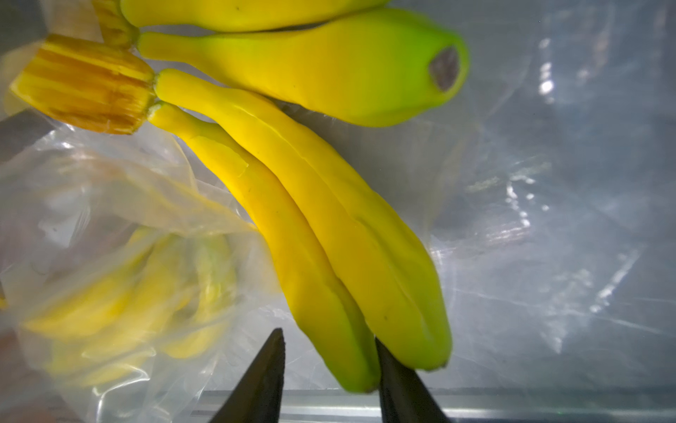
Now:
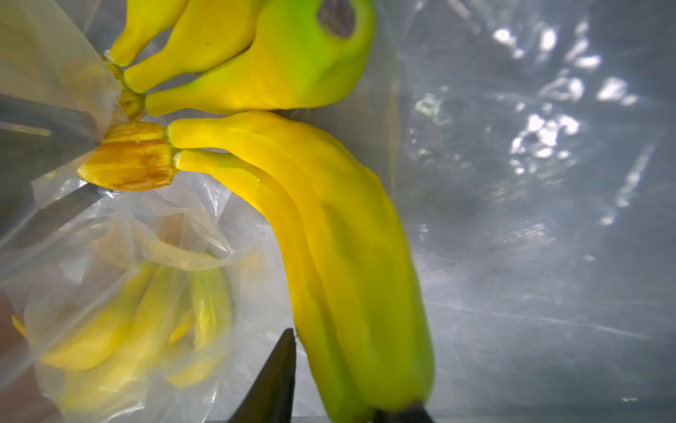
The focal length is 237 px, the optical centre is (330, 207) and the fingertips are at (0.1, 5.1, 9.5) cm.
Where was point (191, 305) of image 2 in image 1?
[195, 276]
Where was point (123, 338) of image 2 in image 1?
[124, 309]
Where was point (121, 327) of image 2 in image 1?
[122, 298]
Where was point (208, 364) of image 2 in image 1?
[208, 337]
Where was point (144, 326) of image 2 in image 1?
[149, 297]
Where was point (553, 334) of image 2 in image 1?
[570, 324]
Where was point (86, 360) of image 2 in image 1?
[81, 328]
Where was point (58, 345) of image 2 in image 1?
[51, 311]
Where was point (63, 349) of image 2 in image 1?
[56, 317]
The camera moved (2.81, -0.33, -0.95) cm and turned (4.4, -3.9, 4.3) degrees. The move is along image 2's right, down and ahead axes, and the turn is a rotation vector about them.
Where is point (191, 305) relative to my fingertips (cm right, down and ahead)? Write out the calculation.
Match in image 1: (195, 276)
Lens distortion: small
Without the rotation = (195, 276) rotated by (-4.4, 3.9, -4.3) degrees = (218, 303)
Shift in x = 218 - 191 = 27 px
Pixels from centre = 218 - 330 = -112 px
Depth = (focal length * move right - pixels from centre * move ahead) / shift = (237 * 2.81 - (-112) * (-0.95)) / 27 = (665.97 - 106.4) / 27 = 559.57 / 27 = 20.7 cm
Right of the camera ≈ -12.2 cm
Down from the camera ≈ 8.0 cm
Offset = (right, down, depth) - fingertips = (-12.2, 8.0, 20.7) - (0.1, 5.1, 9.5) = (-12.3, 2.9, 11.2) cm
Would the fingertips close on that exact spot? no
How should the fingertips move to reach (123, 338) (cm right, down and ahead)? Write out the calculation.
Match in image 1: (124, 309)
Lens distortion: small
Without the rotation = (124, 309) rotated by (-4.4, 3.9, -4.3) degrees = (152, 340)
Shift in x = 152 - 123 = 29 px
Pixels from centre = 152 - 330 = -178 px
Depth = (focal length * move right - pixels from centre * move ahead) / shift = (237 * 2.81 - (-178) * (-0.95)) / 29 = (665.97 - 169.1) / 29 = 496.87 / 29 = 17.1 cm
Right of the camera ≈ -15.0 cm
Down from the camera ≈ 8.9 cm
Offset = (right, down, depth) - fingertips = (-15.0, 8.9, 17.1) - (0.1, 5.1, 9.5) = (-15.1, 3.8, 7.6) cm
Would the fingertips close on that exact spot? no
